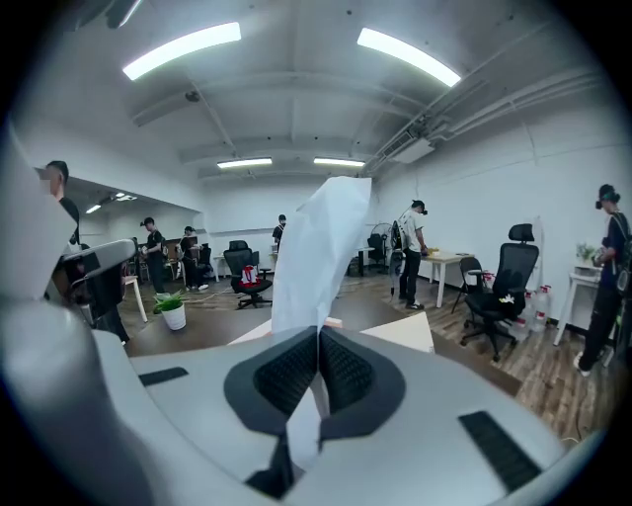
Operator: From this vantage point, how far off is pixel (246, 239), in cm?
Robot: I'd say 426.1 centimetres.
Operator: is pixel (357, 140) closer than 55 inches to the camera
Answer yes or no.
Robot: no
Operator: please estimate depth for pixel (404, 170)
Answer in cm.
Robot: 327.6 centimetres, roughly.
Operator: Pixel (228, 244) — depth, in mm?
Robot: About 4201 millimetres from the camera.
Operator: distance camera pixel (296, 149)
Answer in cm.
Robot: The depth is 300.8 centimetres.
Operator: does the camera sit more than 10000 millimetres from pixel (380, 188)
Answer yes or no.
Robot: no
